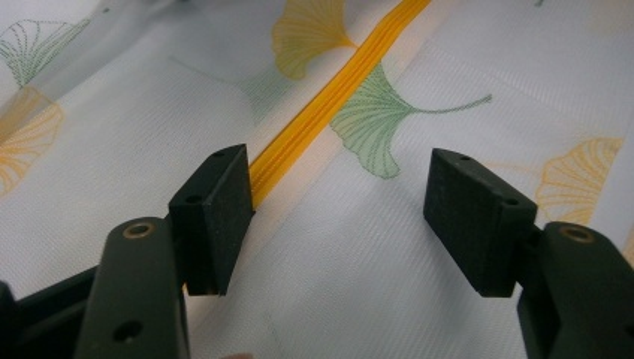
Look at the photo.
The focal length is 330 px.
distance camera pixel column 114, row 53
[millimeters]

around 128 millimeters

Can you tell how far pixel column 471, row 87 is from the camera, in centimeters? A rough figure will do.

around 13 centimeters

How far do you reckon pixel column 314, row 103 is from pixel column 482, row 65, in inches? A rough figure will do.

around 3 inches

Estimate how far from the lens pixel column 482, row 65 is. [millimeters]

around 130 millimeters

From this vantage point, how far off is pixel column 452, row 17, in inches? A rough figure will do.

around 5 inches

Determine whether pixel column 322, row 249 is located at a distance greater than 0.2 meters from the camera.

no

